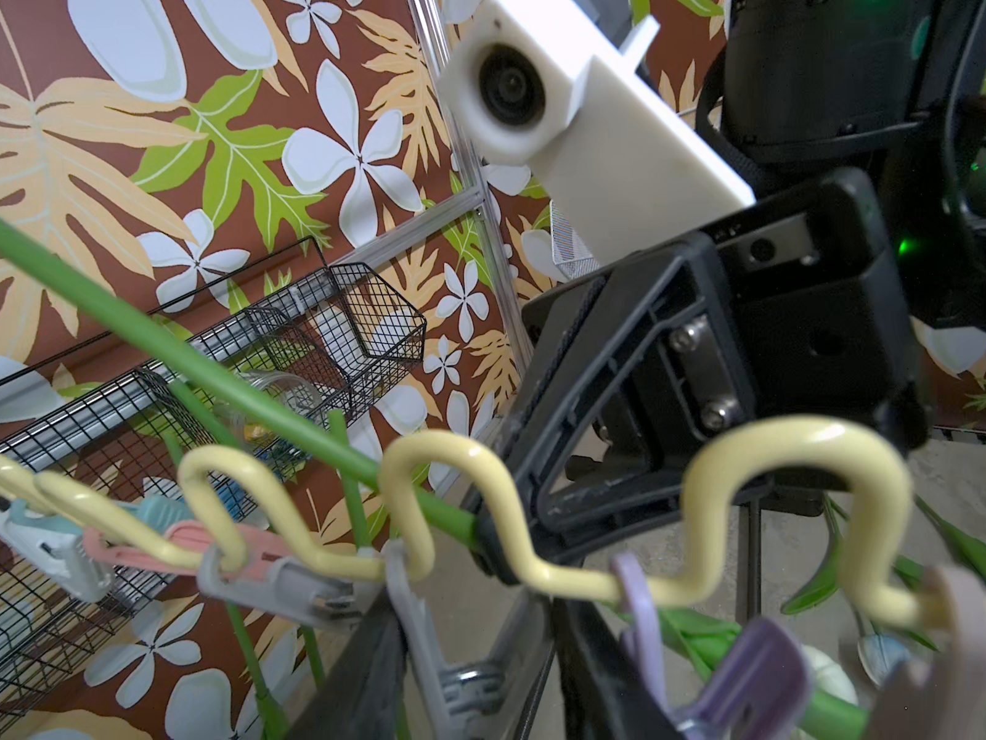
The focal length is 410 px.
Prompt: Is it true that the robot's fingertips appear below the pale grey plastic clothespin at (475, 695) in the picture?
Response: No.

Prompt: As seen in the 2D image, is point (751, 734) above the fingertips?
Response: No.

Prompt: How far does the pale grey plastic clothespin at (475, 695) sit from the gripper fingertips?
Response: 1.7 centimetres.

